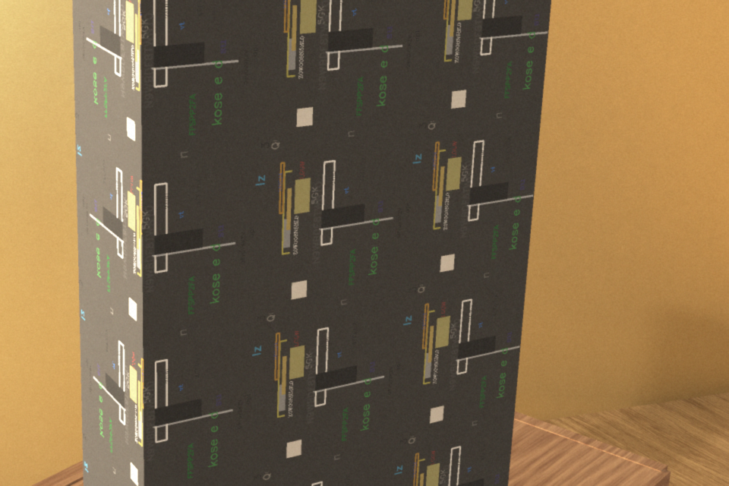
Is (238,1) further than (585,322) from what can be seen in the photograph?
No

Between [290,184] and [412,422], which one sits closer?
[290,184]

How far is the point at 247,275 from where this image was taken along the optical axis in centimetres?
54.2

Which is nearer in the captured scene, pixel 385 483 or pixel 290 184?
pixel 290 184

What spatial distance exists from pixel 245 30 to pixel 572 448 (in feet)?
1.161

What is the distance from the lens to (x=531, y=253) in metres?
3.941

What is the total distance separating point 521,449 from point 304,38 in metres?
0.323

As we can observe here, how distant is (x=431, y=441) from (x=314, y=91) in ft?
0.545

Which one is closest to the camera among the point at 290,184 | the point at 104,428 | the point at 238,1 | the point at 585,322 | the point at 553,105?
the point at 238,1

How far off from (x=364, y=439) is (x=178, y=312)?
10.7cm

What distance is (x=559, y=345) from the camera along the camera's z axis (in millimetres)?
4080

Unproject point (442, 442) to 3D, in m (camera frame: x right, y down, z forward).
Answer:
(0.032, 0.083, 0.619)

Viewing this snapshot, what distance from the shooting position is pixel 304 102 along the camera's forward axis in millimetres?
531

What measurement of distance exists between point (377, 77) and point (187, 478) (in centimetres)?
16.5

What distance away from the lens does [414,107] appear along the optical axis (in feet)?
1.828

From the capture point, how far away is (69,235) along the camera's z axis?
3440mm

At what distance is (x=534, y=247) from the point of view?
3937 millimetres

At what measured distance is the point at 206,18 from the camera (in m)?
0.501

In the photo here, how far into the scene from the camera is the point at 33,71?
327.9 cm

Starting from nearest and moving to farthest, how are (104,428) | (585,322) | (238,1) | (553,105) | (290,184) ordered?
(238,1) → (290,184) → (104,428) → (553,105) → (585,322)

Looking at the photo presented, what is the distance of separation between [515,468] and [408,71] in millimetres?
276

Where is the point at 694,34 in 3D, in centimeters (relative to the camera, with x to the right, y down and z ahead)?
(86.0, -54.3, 389.8)

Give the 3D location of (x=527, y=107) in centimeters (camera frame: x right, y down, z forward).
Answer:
(6.4, -5.3, 58.5)
